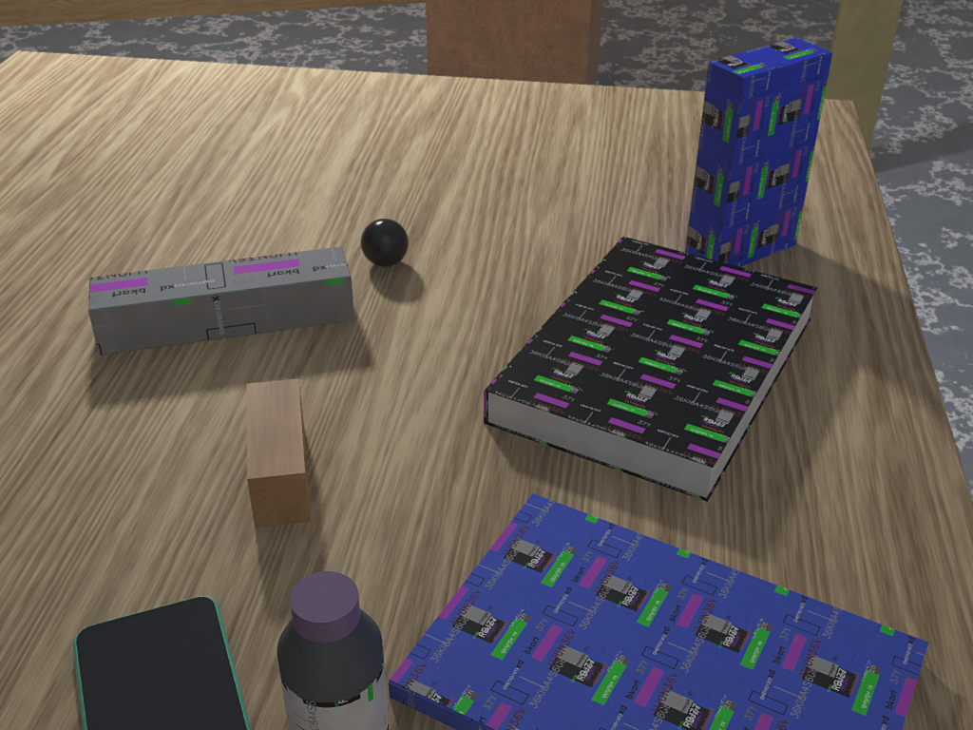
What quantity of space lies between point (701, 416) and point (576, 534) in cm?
12.5

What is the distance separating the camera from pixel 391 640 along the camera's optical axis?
61.5cm

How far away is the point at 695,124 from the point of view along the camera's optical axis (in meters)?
1.15

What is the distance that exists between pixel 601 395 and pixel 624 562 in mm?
134

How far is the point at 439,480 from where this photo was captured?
71.9 centimetres

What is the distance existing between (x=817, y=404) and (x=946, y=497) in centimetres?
11.0

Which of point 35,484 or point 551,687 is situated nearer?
point 551,687

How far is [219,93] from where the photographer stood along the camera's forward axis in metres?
1.21

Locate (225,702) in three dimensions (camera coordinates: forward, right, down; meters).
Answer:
(0.572, -0.131, 0.169)

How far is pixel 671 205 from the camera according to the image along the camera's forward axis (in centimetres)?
101.3

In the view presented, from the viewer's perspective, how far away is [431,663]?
1.924ft

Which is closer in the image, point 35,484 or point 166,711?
point 166,711

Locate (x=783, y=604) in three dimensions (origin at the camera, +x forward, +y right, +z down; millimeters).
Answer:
(620, 161, 130)

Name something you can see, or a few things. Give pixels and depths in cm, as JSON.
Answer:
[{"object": "block", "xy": [276, 453], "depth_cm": 67.9}, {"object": "bottle", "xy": [332, 659], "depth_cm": 50.0}]

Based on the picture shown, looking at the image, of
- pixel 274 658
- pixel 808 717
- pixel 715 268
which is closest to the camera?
pixel 808 717

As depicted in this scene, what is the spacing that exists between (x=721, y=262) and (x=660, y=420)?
0.21 metres

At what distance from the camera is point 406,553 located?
2.190ft

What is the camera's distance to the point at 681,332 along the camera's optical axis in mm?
803
